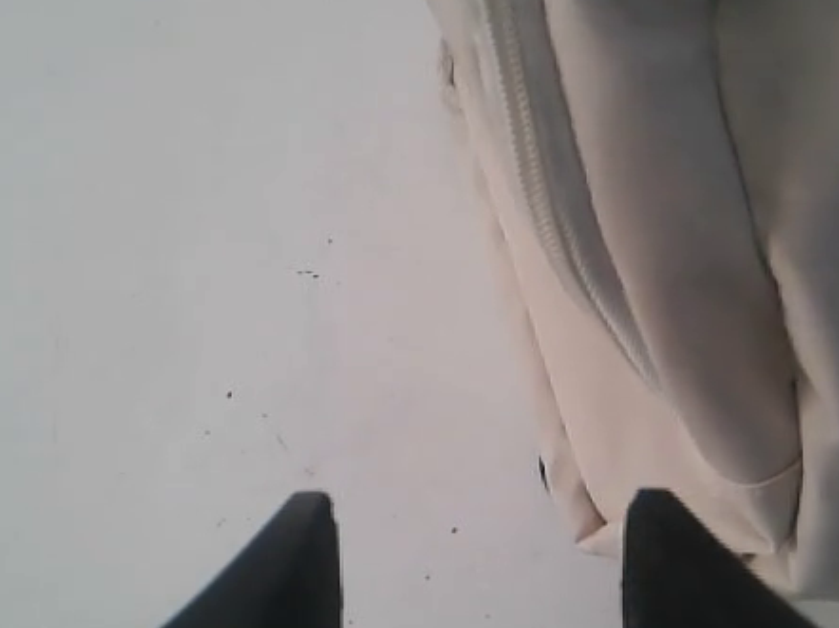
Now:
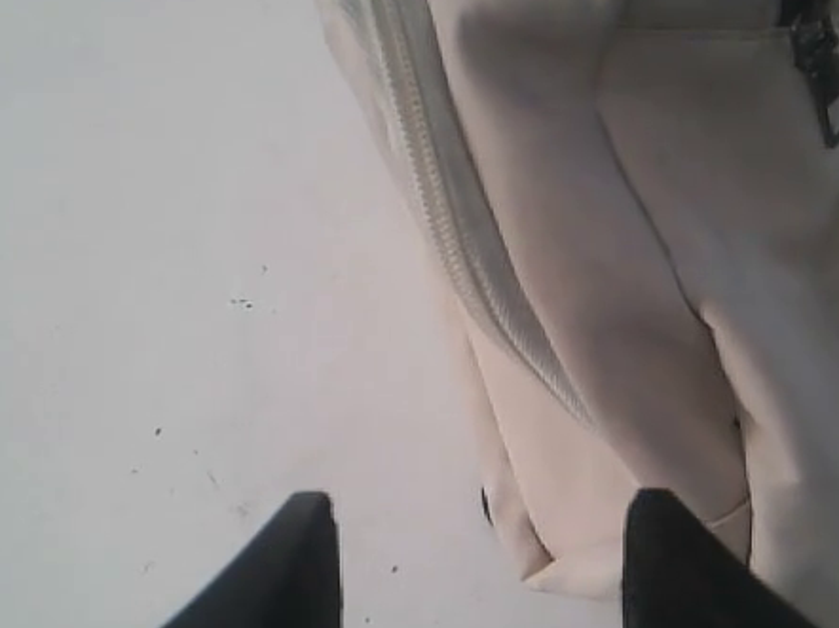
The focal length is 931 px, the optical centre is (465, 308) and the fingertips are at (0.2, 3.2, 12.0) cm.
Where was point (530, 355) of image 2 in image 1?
[605, 308]
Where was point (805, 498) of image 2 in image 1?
out of view
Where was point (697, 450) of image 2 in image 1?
[754, 409]
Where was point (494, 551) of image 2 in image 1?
[551, 514]
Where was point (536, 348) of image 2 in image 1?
[611, 300]
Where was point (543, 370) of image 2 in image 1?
[616, 324]
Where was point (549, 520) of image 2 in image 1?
[601, 486]
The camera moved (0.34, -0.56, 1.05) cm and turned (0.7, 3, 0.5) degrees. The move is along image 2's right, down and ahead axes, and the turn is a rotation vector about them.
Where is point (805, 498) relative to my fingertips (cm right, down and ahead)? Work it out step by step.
Same point in image 1: out of view, so can't triangulate
Depth by eye ≈ 20.2 cm
Right of the camera = (x − centre x) × depth ÷ focal length = (805 − 465) × 20.2 ÷ 931 = 7.4 cm
Down from the camera = (y − centre y) × depth ÷ focal length = (498 − 308) × 20.2 ÷ 931 = 4.1 cm
From the fingertips = (right, down, depth) − fingertips = (7.4, 4.1, 20.2) − (0.2, 3.2, 12.0) = (7.2, 0.9, 8.2) cm
Would the fingertips close on that exact spot? no
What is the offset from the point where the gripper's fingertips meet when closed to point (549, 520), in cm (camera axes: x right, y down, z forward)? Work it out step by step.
Same point in image 1: (601, 486)
Lens distortion: small
Without the rotation = (601, 486) rotated by (-0.7, -3, -0.5) degrees = (553, 496)
Disparity in y = 496 − 520 = -24 px
Pixels from centre = 496 − 308 = 188 px
Depth = (focal length × move down − pixels from centre × move ahead) ÷ disparity = (931 × (-0.56) − 188 × 1.05) ÷ (-24) = (-521.36 − 197.4) ÷ (-24) = -718.76 ÷ (-24) = 29.9 cm
Right of the camera = (x − centre x) × depth ÷ focal length = (549 − 465) × 29.9 ÷ 931 = 2.7 cm
Down from the camera = (y − centre y) × depth ÷ focal length = (520 − 308) × 29.9 ÷ 931 = 6.8 cm
From the fingertips = (right, down, depth) − fingertips = (2.7, 6.8, 29.9) − (0.2, 3.2, 12.0) = (2.5, 3.6, 17.9) cm
Would the fingertips close on that exact spot? no
